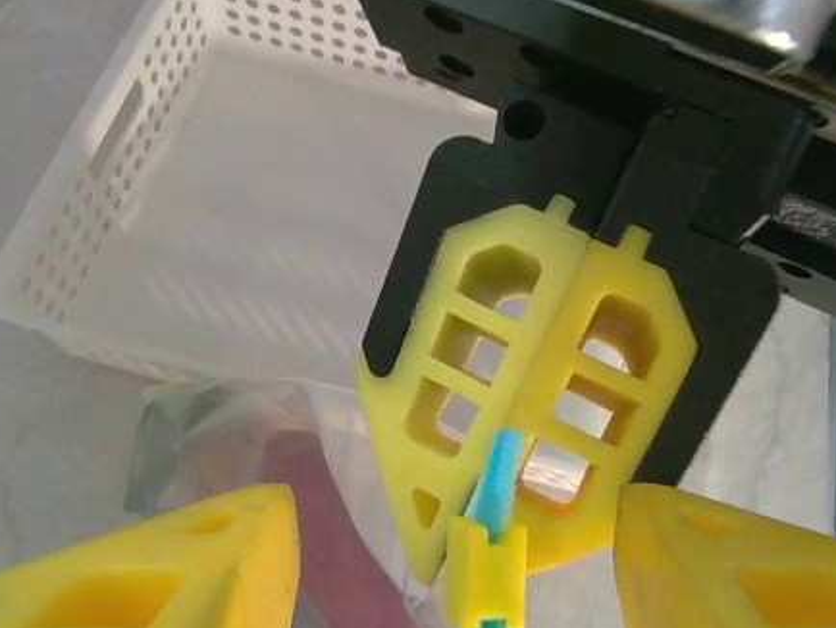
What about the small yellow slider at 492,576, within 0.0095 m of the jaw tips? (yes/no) No
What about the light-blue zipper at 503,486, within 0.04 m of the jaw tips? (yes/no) Yes
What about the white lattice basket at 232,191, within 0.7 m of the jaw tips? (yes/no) Yes
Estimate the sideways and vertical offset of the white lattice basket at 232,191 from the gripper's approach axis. 0.140 m to the left and 0.111 m down
